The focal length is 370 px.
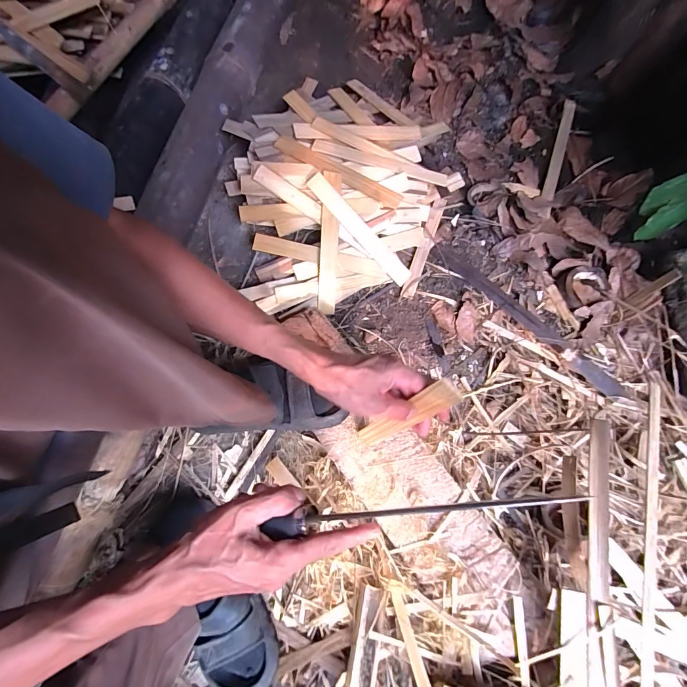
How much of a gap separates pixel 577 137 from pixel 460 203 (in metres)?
0.298

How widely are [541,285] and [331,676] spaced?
668 millimetres

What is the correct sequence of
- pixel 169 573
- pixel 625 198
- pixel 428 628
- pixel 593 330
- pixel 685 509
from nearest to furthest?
pixel 169 573, pixel 428 628, pixel 685 509, pixel 593 330, pixel 625 198

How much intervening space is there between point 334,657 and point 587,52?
114.7 cm

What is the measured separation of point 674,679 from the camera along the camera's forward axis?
47.7cm

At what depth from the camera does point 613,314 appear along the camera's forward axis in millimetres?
647

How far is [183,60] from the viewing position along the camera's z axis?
0.666 metres

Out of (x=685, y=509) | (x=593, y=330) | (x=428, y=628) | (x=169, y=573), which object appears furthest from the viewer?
(x=593, y=330)

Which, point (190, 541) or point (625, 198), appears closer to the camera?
point (190, 541)

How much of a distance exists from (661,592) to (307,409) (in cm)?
52.9

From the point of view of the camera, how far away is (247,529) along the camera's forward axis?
286mm

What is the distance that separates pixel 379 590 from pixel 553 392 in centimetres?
39.9

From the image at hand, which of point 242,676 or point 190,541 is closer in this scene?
point 190,541

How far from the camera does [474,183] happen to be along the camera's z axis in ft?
2.393

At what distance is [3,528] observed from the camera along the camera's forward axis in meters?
0.352

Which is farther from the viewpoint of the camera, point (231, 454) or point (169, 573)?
point (231, 454)

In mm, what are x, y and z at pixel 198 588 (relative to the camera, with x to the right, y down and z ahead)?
(-107, 182, 275)

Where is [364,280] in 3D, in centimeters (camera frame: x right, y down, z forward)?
(3.7, -10.9, 64.1)

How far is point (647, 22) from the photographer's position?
2.203ft

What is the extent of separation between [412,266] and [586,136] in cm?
47.8

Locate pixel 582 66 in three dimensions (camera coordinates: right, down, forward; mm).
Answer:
(497, -576, 771)

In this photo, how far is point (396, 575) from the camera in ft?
1.544

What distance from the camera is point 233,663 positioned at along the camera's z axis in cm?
46.9
